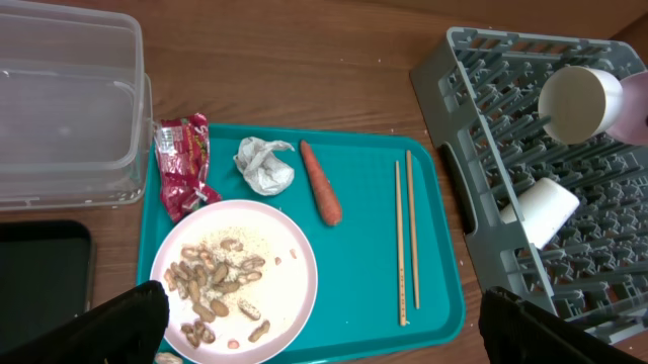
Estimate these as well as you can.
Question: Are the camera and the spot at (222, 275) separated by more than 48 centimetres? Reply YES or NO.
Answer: NO

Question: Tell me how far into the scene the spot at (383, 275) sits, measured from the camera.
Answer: 45.2 centimetres

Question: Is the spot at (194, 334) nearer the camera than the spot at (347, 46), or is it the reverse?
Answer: the spot at (194, 334)

